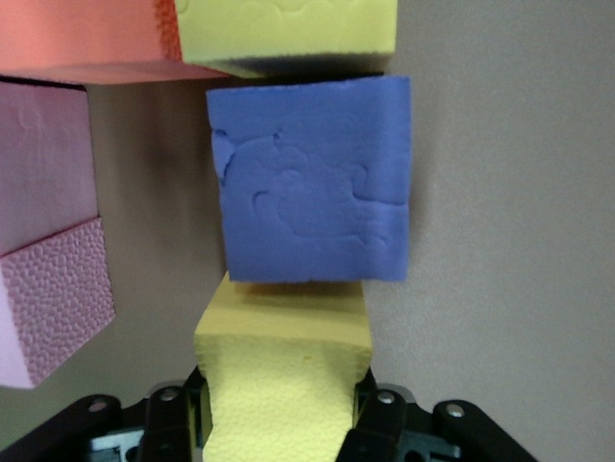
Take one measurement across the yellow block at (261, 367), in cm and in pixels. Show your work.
Real size: about 5.5 cm
Edge pixels: (199, 367), (368, 367)
Size in pixels = 368 - 199 = 169 px
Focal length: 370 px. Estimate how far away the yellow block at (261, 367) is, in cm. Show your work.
Depth = focal length * real size / size in pixels = 370 * 5.5 / 169 = 12.0 cm
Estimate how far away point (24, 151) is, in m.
0.143
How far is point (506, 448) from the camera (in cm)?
9.2
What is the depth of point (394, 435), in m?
0.091
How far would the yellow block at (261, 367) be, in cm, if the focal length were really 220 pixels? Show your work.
Depth = focal length * real size / size in pixels = 220 * 5.5 / 169 = 7.2 cm
